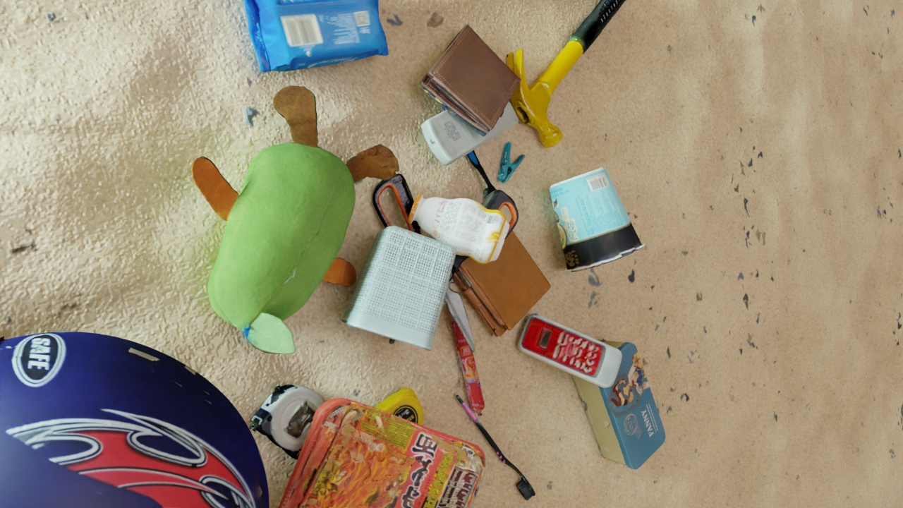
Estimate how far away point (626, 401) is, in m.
0.89
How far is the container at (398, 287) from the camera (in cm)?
69.0
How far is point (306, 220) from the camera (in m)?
0.59
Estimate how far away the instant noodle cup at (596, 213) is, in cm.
87.6
